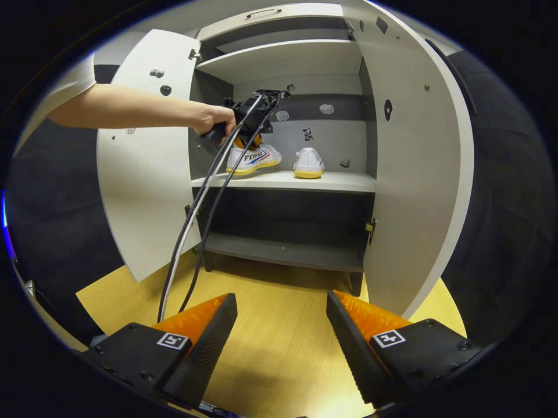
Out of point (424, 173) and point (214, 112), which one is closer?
point (424, 173)

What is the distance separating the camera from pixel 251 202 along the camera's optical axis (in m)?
0.735

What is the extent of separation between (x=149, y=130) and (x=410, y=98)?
0.466 m

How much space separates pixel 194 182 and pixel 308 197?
0.389 meters

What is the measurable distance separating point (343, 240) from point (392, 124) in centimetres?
38.4

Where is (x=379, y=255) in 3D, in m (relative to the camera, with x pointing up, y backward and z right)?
(-0.086, -0.268, 0.167)

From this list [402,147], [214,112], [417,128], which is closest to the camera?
[417,128]

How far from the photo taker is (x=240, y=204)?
2.471 ft

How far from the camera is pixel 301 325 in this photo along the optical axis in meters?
0.339

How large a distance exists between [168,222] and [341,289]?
49.8cm

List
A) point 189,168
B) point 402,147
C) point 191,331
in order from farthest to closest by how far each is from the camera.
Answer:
1. point 189,168
2. point 402,147
3. point 191,331

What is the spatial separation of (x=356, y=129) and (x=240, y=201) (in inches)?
21.25

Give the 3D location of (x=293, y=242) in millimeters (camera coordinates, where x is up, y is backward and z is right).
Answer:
(-106, -503, 39)

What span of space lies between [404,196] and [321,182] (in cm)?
19.7

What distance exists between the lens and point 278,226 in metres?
0.622

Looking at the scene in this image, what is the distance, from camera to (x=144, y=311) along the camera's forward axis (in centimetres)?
32.8

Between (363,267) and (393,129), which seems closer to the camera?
(393,129)

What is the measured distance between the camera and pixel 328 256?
0.424 meters

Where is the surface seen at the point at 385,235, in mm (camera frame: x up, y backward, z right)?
(-45, -249, 164)

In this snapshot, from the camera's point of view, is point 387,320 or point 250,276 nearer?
point 387,320

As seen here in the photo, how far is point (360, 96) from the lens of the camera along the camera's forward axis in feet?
1.534

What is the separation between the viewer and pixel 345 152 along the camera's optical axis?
559 millimetres

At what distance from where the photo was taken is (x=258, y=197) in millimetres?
719
